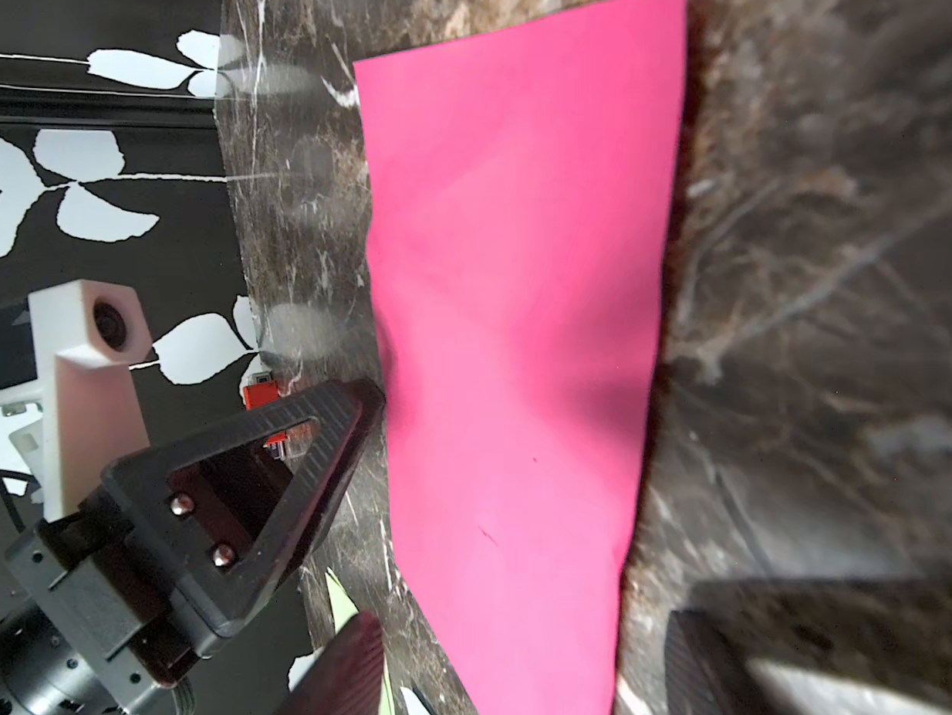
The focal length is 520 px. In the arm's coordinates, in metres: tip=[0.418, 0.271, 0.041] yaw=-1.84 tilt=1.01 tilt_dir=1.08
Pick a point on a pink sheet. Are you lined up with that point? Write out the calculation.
Pink sheet: at (521, 128)
Where the gripper would land if it went straight down: (623, 576)
Offset right in the picture ≈ -0.036 m
Offset up in the picture ≈ 0.083 m
Picture right, in the arm's axes = (cos(yaw), sin(yaw)) = (cos(-1.84), sin(-1.84)) = (-0.266, -0.964)
Picture up, in the arm's axes = (-sin(yaw), cos(yaw)) = (0.964, -0.266)
Move = offset right × picture right + offset up × picture up = -0.036 × (-0.266, -0.964) + 0.083 × (0.964, -0.266) = (0.090, 0.013) m
New position = tip + move = (0.418, 0.271) + (0.090, 0.013) = (0.508, 0.284) m
Length of the move = √(0.090² + 0.013²) = 0.091 m
Lined up (within 0.02 m)? 0.091 ≥ 0.02, so no
